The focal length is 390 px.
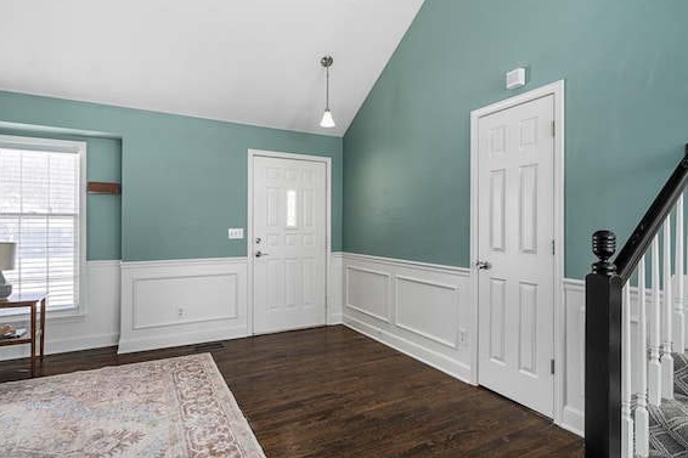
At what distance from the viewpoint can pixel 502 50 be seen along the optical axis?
9.39 ft

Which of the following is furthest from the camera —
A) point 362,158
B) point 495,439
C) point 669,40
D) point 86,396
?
point 362,158

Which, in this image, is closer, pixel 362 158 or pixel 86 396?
pixel 86 396

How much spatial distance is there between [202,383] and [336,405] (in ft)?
3.78

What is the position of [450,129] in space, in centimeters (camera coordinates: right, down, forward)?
(93, -87, 334)

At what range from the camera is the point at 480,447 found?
7.36 ft

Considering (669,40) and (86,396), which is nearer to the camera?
(669,40)

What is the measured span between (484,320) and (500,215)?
842 mm

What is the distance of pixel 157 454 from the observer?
2.19 metres

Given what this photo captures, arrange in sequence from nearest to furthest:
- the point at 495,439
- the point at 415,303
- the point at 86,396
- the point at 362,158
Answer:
the point at 495,439, the point at 86,396, the point at 415,303, the point at 362,158

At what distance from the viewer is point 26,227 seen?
12.8 ft

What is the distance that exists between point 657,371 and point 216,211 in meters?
4.05

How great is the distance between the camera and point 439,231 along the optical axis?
3.49m

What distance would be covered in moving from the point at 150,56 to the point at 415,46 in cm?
249

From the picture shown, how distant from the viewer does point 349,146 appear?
500cm

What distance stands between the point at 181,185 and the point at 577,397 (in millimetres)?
4038

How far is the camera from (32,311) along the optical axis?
343 centimetres

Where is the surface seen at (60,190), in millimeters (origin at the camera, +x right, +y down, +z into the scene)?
(-2903, -400, 4024)

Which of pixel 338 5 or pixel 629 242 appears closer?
pixel 629 242

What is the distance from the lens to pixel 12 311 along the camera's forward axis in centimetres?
387

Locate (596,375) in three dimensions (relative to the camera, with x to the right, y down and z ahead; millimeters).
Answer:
(913, 532, 1382)

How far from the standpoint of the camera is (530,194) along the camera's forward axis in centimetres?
266

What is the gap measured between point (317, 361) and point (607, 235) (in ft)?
9.53
